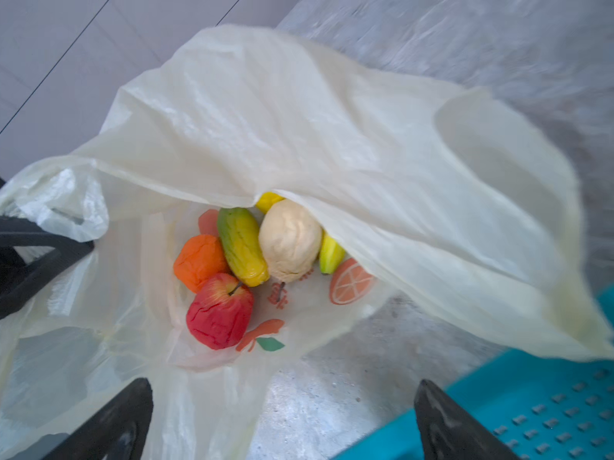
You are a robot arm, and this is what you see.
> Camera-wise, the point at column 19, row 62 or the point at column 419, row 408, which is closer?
The point at column 419, row 408
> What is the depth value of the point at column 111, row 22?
Approx. 40.2 cm
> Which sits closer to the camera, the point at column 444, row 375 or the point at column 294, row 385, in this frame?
The point at column 444, row 375
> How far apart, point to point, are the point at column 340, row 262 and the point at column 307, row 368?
Approx. 10.9 cm
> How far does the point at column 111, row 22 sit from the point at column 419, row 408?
Approx. 59.7 cm
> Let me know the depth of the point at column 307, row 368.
Approx. 26.4 cm
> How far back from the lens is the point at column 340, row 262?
Approx. 28.2 cm
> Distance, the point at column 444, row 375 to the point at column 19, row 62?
Approx. 66.6 cm
